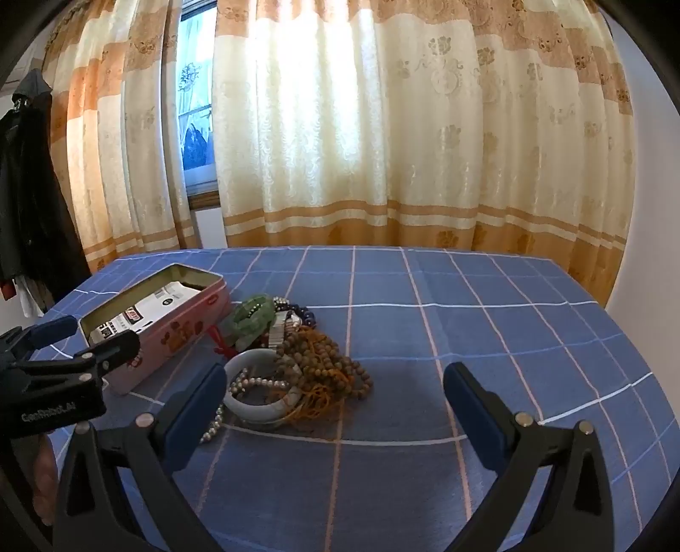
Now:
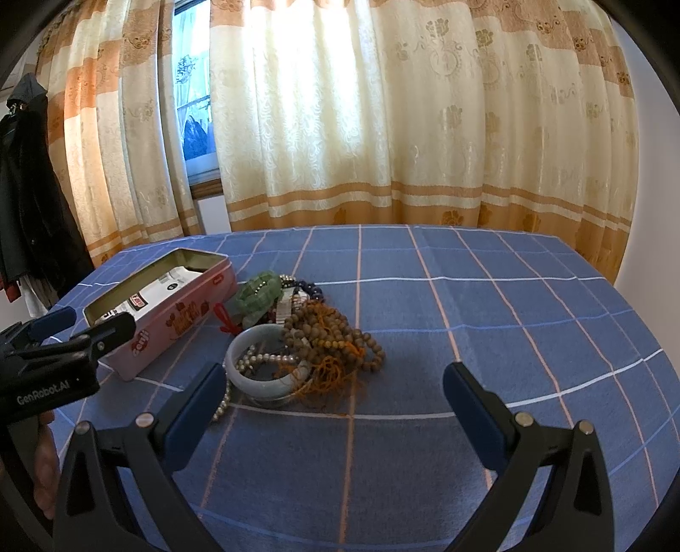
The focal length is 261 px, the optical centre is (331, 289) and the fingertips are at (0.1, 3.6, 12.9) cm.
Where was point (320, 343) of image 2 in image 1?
[311, 371]
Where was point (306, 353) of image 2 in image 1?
[297, 380]
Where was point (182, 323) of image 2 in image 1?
[176, 341]
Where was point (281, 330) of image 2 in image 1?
[273, 355]
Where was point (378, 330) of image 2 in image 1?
[366, 358]
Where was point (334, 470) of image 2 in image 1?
[320, 491]
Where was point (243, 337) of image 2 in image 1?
[236, 361]
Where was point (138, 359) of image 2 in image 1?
[132, 375]
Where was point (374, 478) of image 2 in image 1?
[357, 500]
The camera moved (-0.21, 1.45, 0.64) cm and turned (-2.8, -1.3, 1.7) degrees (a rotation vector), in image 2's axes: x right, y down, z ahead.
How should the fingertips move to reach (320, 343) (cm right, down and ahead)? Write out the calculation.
Same point in image 1: (311, 371)
Lens distortion: too large to triangulate
Depth ~ 20.0 cm
Right of the camera = (x - centre x) * depth / focal length = (320 - 331) * 20.0 / 261 = -0.8 cm
Down from the camera = (y - centre y) * depth / focal length = (343 - 289) * 20.0 / 261 = 4.1 cm
From the fingertips = (right, down, depth) - fingertips = (-0.8, 4.1, 20.0) - (0.1, 3.6, 12.9) = (-0.9, 0.5, 7.1) cm
Would the fingertips close on that exact spot? no
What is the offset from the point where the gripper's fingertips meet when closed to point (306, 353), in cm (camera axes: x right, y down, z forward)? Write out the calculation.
Same point in image 1: (297, 380)
Lens distortion: too large to triangulate
Depth ~ 19.6 cm
Right of the camera = (x - centre x) * depth / focal length = (306 - 331) * 19.6 / 261 = -1.9 cm
Down from the camera = (y - centre y) * depth / focal length = (353 - 289) * 19.6 / 261 = 4.8 cm
From the fingertips = (right, down, depth) - fingertips = (-1.9, 4.8, 19.6) - (0.1, 3.6, 12.9) = (-2.0, 1.2, 6.7) cm
Would the fingertips close on that exact spot? no
